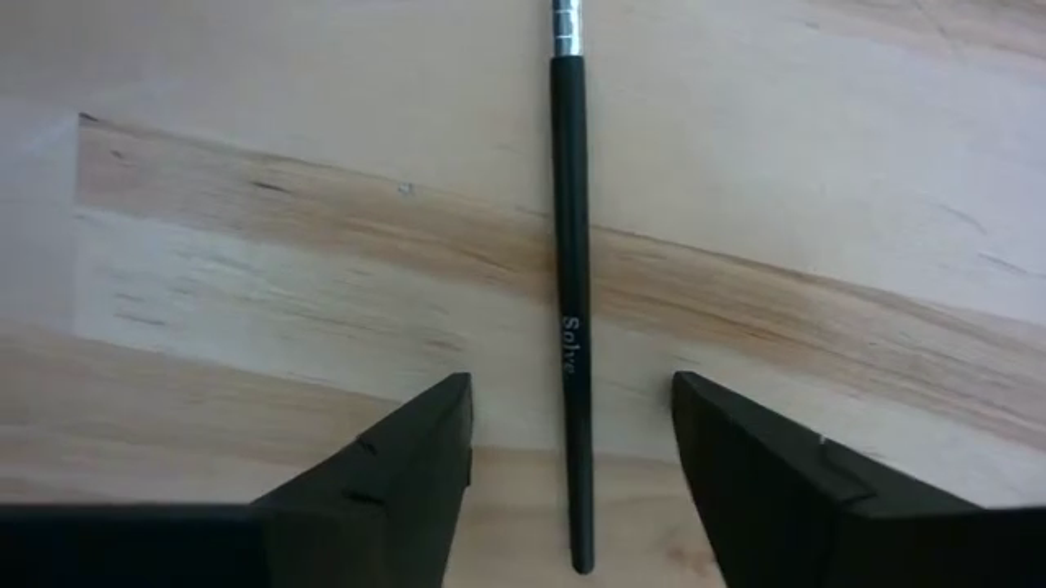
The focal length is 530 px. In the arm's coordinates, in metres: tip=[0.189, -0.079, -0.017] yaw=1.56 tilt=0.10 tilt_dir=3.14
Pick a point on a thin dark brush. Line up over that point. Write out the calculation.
Thin dark brush: at (569, 294)
Where the gripper would land: (576, 389)
Offset right in the image ≈ -0.002 m
Offset up in the image ≈ 0.020 m
Image right, in the arm's axes = (cos(yaw), sin(yaw)) = (cos(1.56), sin(1.56)) = (0.011, 1.000)
Image up, in the arm's axes = (-sin(yaw), cos(yaw)) = (-1.000, 0.011)
Move = offset right × image right + offset up × image up = -0.002 × (0.011, 1.000) + 0.020 × (-1.000, 0.011) = (-0.020, -0.002) m
Goal = tip + move = (0.189, -0.079) + (-0.020, -0.002) = (0.169, -0.081) m
Distance to move = √((-0.020)² + (-0.002)²) = 0.02010 m
Lined up before moving (within 0.02 m)? 0.02010 ≥ 0.02, so no
